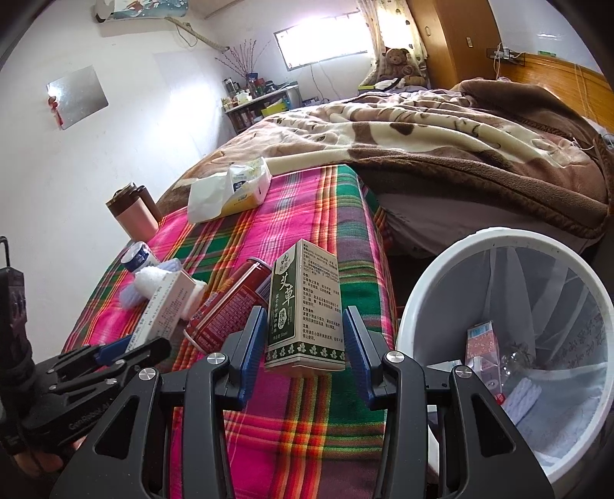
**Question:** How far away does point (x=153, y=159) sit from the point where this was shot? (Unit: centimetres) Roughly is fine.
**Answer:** Measured from the camera, point (x=153, y=159) is 135 centimetres away.

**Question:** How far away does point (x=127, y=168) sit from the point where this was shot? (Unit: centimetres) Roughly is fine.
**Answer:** Measured from the camera, point (x=127, y=168) is 116 centimetres away.

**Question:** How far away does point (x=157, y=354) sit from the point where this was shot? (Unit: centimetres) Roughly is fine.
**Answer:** Measured from the camera, point (x=157, y=354) is 14 centimetres away.

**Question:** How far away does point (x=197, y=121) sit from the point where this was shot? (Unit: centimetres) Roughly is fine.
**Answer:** Measured from the camera, point (x=197, y=121) is 174 centimetres away.

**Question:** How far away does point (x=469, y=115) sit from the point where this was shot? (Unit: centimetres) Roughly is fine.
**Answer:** Measured from the camera, point (x=469, y=115) is 54 centimetres away.

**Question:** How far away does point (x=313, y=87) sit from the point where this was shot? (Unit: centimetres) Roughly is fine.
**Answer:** Measured from the camera, point (x=313, y=87) is 214 centimetres away.

